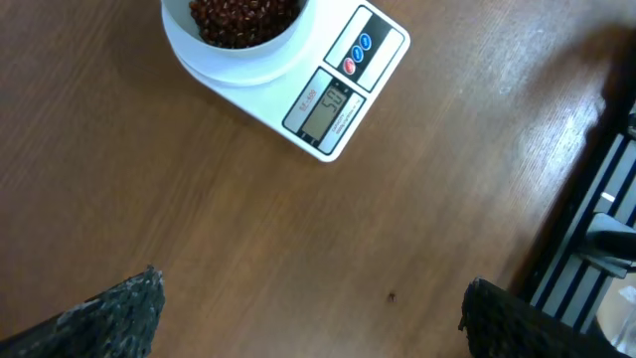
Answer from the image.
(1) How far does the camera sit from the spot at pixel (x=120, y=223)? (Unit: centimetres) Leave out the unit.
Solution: 31.9
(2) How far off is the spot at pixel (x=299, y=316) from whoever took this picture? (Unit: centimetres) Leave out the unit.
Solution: 31.7
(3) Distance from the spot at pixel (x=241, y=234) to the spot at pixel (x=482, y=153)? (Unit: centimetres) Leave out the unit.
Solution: 25.6
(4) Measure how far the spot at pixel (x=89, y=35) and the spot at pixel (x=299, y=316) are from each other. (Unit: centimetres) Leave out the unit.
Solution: 35.7
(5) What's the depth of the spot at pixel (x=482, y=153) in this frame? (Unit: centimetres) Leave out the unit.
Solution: 32.8
